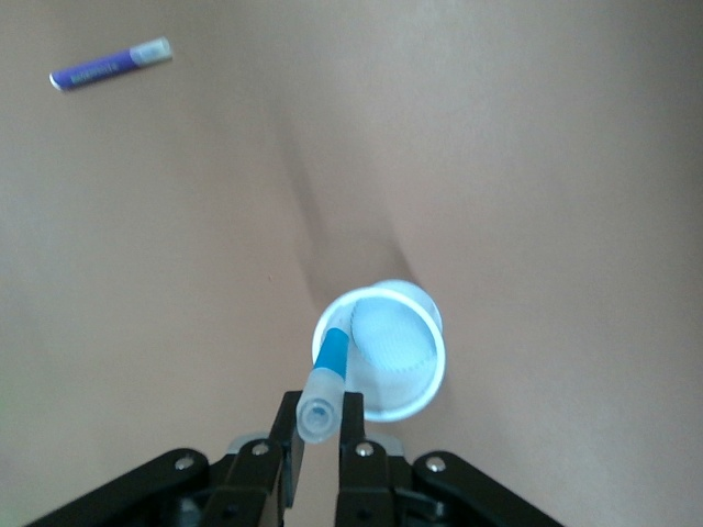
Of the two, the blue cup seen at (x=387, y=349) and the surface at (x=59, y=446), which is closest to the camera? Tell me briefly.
The blue cup seen at (x=387, y=349) is the nearer one.
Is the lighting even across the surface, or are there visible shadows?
There are visible shadows, including a soft dark one stretching away from the cup.
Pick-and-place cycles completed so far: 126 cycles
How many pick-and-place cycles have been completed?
126 cycles
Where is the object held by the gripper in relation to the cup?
It is held at the cup's rim, with its far end reaching into the cup's opening.
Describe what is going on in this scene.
A black two-fingered gripper holds a marker-like tube with a blue band at the opening of a pale, translucent cup. Another marker-like tube, purple-blue with a pale end, lies away from the cup on a plain beige-grey surface.
